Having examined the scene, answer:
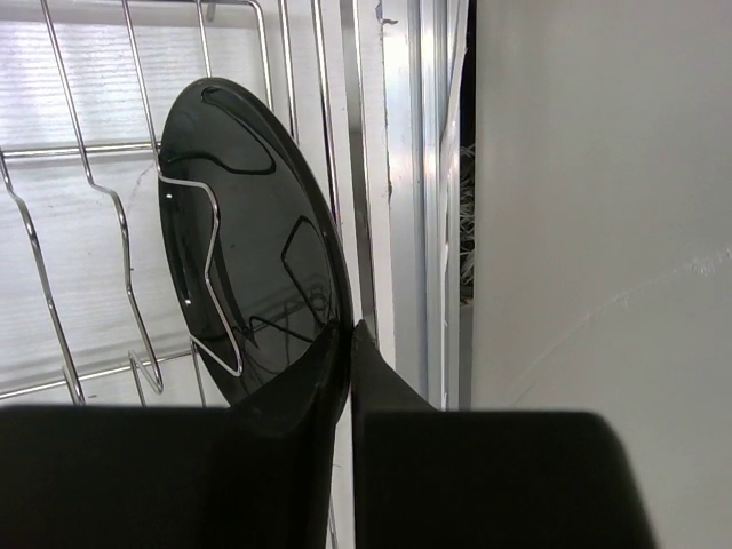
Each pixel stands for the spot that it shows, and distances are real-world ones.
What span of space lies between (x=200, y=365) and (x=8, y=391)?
9.6cm

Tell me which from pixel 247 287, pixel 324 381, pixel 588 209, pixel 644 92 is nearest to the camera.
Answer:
pixel 324 381

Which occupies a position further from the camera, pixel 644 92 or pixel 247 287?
pixel 644 92

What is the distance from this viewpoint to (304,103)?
0.827 feet

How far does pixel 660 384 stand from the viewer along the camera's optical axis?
242 mm

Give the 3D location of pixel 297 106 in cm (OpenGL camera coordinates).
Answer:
(-3.9, 9.8, -25.1)

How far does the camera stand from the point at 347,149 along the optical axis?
27.1cm

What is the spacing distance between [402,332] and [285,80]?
19.3 centimetres

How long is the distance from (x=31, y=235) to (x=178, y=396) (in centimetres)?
11.8

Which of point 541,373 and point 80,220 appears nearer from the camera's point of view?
point 80,220

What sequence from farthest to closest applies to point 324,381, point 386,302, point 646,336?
point 386,302, point 646,336, point 324,381

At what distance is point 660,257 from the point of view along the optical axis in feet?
0.754

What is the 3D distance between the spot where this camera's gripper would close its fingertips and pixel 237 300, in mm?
68

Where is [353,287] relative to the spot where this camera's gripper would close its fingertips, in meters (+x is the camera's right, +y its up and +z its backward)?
(-0.002, 0.012, -0.148)

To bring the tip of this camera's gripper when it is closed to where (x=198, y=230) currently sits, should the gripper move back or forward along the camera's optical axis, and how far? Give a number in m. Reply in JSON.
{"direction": "forward", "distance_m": 0.049}

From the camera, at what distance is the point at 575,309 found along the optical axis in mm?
288

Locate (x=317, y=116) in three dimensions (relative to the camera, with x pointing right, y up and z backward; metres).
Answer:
(-0.028, 0.095, -0.256)

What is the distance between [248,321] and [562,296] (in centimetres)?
20.9

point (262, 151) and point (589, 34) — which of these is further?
point (589, 34)

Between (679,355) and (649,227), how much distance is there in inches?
2.68

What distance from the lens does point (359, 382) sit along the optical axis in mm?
92

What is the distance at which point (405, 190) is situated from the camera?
0.315 meters

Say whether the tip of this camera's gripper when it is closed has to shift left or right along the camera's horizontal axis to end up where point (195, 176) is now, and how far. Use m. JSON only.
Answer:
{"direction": "left", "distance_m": 0.065}

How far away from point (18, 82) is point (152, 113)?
2.16 inches

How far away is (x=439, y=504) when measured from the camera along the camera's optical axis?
0.096 ft

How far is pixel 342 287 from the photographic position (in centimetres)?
13.8

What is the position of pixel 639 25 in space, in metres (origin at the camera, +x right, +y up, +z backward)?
(0.136, 0.127, -0.221)
